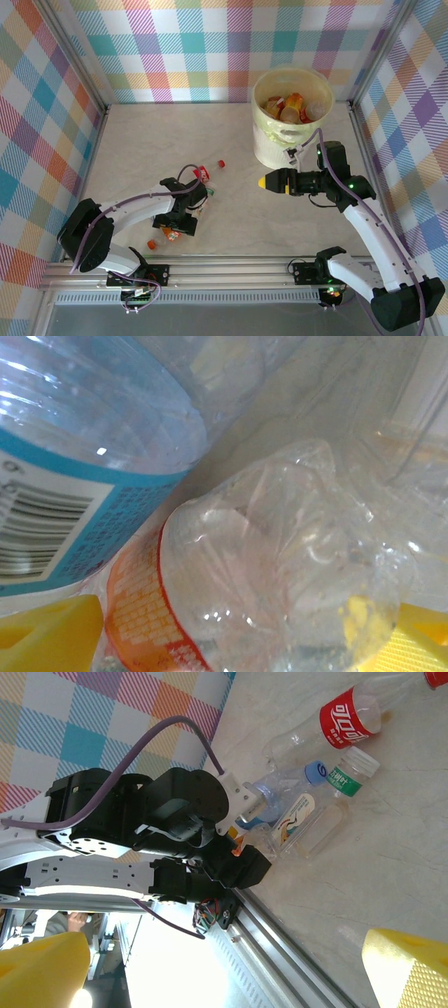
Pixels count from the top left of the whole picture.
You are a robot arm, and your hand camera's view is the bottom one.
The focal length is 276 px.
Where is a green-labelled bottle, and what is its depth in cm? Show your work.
Pixel: (343, 777)
Endpoints: (278, 855), (371, 758)
Apparent size = √((371 − 278)² + (855 − 758)²) = 134 px
Physical size ≈ 15.8 cm
Distance from the camera = focal length × physical size ÷ apparent size = 276 × 15.8 ÷ 134 = 32.5 cm
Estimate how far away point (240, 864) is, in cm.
36.1
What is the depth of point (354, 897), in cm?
32.9
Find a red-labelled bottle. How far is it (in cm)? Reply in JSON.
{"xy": [348, 717], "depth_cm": 31.5}
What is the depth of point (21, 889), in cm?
40.3
